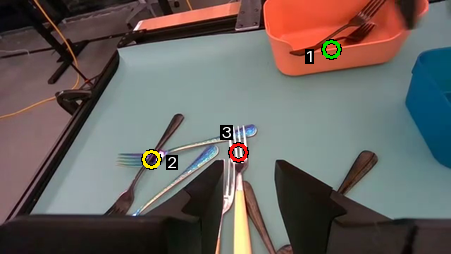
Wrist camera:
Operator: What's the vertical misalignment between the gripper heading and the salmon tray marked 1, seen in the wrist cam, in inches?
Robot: Up 2.0 in
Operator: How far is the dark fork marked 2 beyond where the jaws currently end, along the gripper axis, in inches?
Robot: 8.0 in
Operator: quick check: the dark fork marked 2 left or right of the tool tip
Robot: Left
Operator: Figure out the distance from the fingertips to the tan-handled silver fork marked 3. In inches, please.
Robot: 8.0 in
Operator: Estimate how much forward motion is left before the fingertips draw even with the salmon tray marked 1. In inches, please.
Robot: 9.5 in
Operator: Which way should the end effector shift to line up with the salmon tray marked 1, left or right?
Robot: Right
